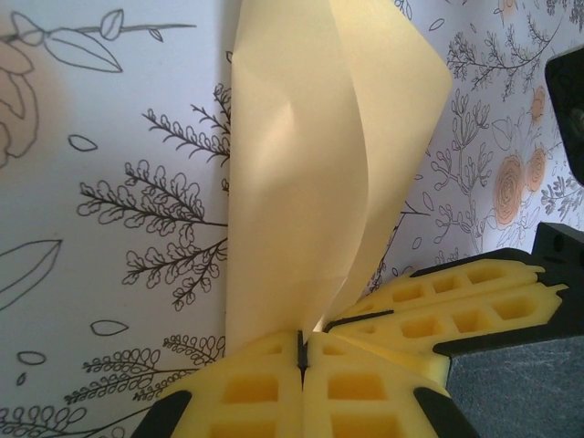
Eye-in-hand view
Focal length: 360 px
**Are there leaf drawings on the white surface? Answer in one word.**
Yes

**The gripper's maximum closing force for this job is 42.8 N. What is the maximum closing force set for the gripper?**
The maximum closing force is 42.8 N.

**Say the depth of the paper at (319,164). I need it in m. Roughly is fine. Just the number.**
0.09

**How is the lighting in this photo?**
The lighting is somewhat dim and uneven, with soft shading across the scene.

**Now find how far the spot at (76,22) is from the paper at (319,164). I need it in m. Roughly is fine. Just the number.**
0.06

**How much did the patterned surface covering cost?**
Can't tell from the photo.

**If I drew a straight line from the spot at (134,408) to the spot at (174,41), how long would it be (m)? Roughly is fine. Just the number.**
0.08

